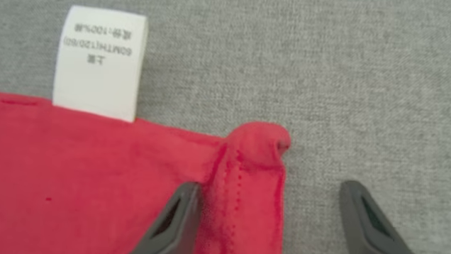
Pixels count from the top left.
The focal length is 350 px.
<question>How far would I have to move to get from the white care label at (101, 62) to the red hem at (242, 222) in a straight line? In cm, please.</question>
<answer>6.4</answer>
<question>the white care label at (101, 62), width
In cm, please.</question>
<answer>2.6</answer>
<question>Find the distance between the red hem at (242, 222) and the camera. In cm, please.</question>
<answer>9.5</answer>
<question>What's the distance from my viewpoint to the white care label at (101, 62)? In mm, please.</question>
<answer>106</answer>
